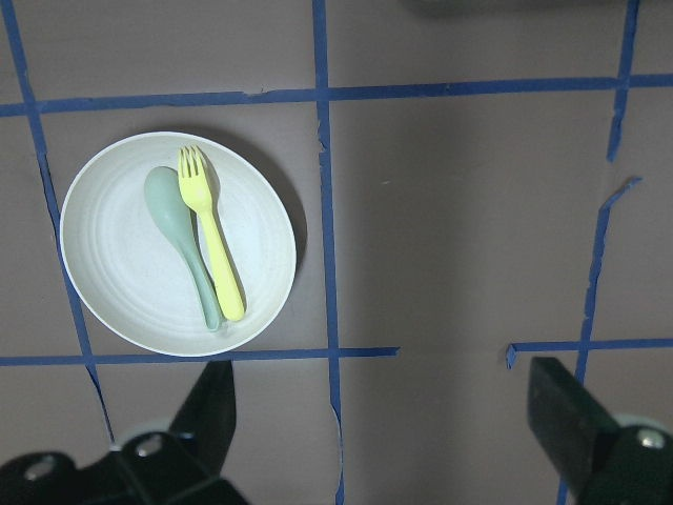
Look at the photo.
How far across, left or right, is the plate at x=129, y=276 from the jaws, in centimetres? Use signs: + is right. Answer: -21.2
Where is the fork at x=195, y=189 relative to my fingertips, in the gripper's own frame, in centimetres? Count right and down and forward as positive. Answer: [-14.0, -3.7, 25.3]
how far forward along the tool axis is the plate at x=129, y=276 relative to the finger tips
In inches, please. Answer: 10.9
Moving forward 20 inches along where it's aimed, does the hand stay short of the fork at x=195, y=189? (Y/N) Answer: N
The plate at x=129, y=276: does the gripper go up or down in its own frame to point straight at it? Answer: down
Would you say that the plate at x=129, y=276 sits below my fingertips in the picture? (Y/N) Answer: N
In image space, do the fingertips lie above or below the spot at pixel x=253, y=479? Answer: above
